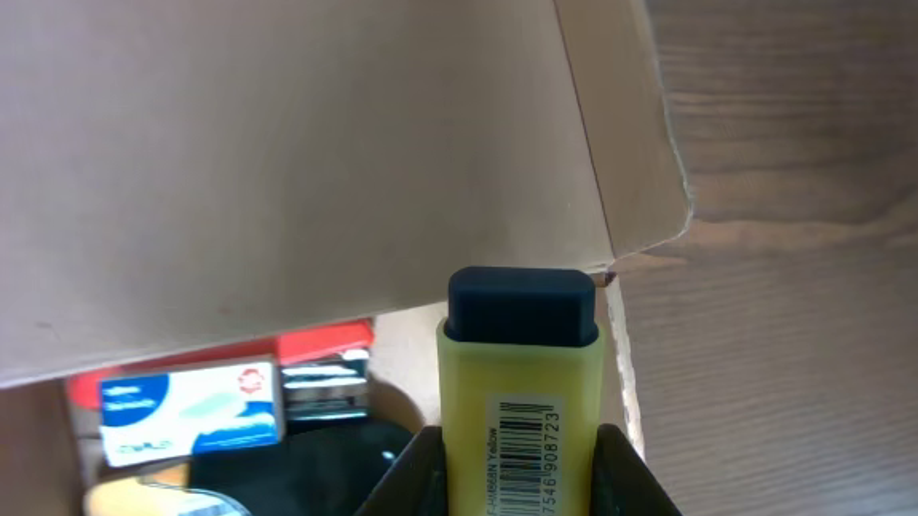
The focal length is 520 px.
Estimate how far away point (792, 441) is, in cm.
29.1
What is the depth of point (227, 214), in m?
0.124
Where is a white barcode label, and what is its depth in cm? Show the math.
Pixel: (522, 416)
Edge pixels: (488, 469), (561, 471)
Apparent size = √((561 - 488)² + (471 - 469)²) = 73 px
Real size ≈ 1.2 cm
Depth = focal length × real size / apparent size = 520 × 1.2 / 73 = 8.5 cm
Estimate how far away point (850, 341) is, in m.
0.301
